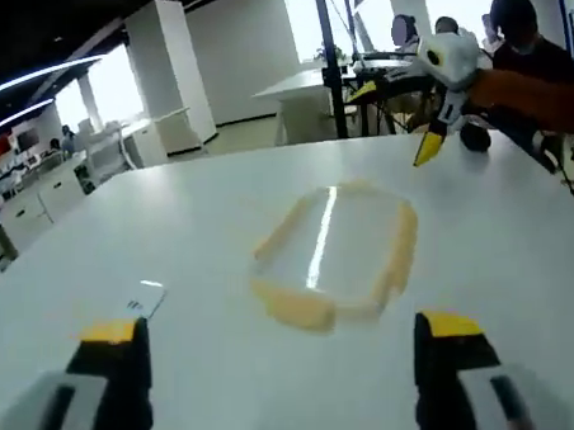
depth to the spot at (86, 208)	24 inches
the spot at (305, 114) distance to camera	89 inches
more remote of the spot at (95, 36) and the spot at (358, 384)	the spot at (95, 36)
